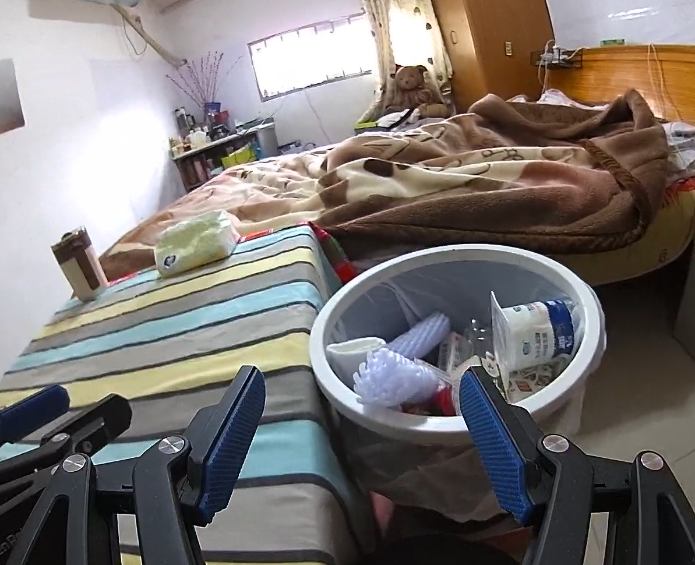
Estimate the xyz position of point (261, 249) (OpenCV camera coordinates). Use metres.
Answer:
(-0.133, -0.051, 0.543)

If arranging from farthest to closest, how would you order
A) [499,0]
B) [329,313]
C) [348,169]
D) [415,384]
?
[499,0], [348,169], [329,313], [415,384]

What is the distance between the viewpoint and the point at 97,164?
1.569 metres

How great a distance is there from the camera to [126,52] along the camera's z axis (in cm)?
174.1

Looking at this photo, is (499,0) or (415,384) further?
(499,0)

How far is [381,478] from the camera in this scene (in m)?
0.233

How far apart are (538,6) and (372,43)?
1.295 m

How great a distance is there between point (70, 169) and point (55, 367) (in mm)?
1569

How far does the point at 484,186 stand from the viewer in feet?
2.362

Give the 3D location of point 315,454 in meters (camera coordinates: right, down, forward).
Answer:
(-0.021, 0.107, 0.206)

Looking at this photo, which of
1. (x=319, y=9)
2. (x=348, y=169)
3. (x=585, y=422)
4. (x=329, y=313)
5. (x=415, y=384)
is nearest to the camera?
(x=415, y=384)

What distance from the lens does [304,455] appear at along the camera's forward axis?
0.668ft

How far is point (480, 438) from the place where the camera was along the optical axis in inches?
3.63

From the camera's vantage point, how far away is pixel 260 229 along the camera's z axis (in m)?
0.776

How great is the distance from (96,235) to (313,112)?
6.112 feet

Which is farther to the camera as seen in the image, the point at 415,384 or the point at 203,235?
the point at 203,235

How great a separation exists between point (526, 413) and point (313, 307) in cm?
29.8

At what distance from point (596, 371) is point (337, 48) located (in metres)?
2.734

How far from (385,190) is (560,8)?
186.1 centimetres

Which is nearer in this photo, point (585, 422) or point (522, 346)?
point (522, 346)

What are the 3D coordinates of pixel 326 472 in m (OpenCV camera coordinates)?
(-0.014, 0.116, 0.198)

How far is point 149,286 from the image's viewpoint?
1.752 feet

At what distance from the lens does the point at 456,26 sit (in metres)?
1.797
